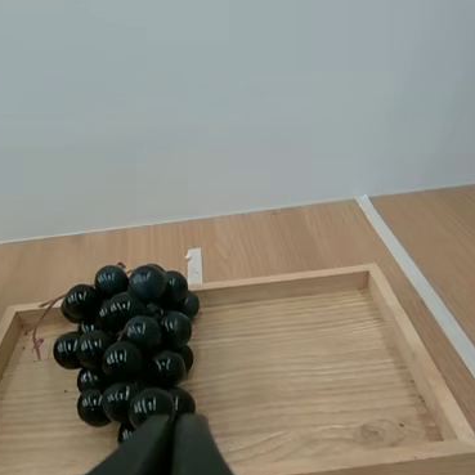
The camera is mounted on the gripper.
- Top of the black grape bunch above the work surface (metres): 0.06
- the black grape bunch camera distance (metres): 0.25
